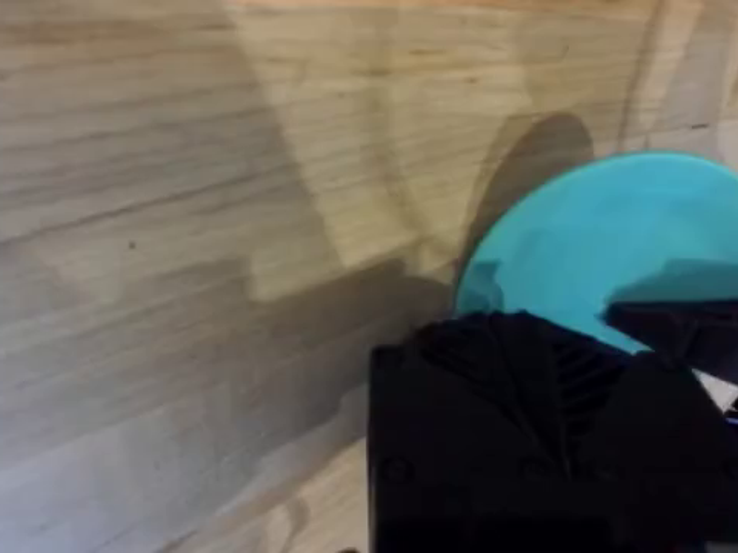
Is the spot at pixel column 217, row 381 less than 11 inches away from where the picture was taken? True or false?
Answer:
True
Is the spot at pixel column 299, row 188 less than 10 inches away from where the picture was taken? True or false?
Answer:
True
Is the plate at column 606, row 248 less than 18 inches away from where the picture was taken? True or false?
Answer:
True
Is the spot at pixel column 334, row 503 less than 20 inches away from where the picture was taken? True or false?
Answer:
True
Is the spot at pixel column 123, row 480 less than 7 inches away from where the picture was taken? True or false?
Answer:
True
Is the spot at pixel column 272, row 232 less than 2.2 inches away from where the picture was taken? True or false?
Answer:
False
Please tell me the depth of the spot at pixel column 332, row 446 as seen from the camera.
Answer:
7.3 inches
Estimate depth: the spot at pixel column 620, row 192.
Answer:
7.6 inches
